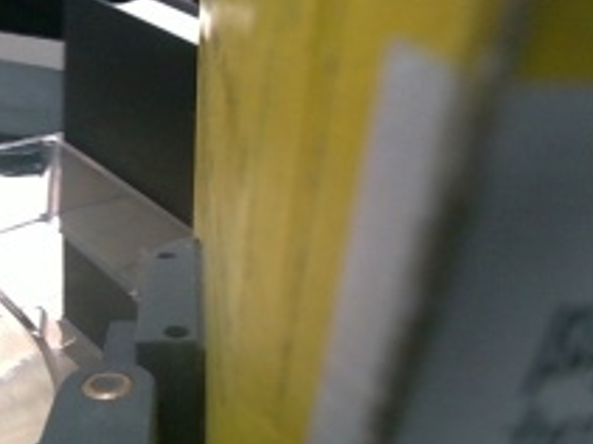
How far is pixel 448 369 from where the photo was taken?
0.044 metres

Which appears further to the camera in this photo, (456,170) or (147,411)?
(147,411)

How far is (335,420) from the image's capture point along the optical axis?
0.162ft

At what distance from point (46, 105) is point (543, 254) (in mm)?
1202

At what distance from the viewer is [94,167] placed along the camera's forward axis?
28.0cm

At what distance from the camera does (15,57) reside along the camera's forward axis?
4.313 ft

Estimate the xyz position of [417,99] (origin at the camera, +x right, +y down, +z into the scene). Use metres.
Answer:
(0.007, -0.007, 0.039)

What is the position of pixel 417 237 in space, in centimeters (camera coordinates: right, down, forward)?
(0.7, 0.1, 4.1)

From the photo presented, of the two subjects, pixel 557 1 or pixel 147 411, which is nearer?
pixel 557 1

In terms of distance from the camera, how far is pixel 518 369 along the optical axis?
0.150ft

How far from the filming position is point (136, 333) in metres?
0.089

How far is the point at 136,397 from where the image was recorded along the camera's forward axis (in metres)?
0.075

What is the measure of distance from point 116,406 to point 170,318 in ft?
0.075

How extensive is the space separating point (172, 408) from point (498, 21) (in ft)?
0.236

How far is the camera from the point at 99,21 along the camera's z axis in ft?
0.841

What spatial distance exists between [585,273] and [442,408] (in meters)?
0.013

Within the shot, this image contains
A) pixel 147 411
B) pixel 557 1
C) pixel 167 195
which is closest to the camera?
pixel 557 1

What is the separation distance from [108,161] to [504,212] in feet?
0.840

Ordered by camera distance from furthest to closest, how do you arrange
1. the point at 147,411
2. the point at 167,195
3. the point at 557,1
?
the point at 167,195 > the point at 147,411 > the point at 557,1

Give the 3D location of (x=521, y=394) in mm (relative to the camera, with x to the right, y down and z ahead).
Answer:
(16, 13, 47)

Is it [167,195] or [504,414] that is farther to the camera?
[167,195]

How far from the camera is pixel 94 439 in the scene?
0.067m
